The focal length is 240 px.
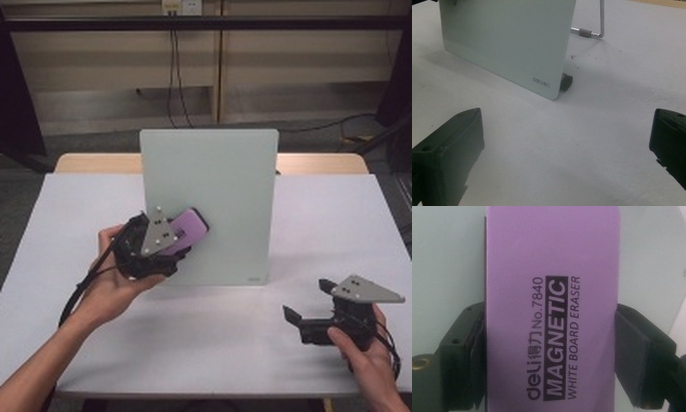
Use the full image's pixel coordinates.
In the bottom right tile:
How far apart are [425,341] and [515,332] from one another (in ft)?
0.140

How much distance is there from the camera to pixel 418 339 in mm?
90

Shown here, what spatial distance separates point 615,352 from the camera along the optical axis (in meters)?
0.089

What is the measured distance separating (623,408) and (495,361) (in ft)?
0.434

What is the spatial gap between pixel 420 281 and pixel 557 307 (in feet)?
0.186

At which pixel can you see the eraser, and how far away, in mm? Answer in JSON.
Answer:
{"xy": [555, 317], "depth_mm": 80}

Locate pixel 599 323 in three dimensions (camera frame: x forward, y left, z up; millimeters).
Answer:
(85, -17, -5)

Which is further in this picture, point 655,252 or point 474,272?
point 655,252

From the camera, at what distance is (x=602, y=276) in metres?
0.084

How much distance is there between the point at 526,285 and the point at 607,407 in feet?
0.176

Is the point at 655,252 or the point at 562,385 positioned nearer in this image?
the point at 562,385

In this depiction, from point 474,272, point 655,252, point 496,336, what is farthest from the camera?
point 655,252

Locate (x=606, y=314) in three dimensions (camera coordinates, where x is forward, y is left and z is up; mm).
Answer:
(85, -20, -2)

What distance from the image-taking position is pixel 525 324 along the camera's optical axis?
7.8 cm

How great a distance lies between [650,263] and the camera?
7.19 inches

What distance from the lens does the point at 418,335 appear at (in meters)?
0.090

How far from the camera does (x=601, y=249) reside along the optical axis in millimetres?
84

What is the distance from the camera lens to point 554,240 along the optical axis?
8.0 centimetres
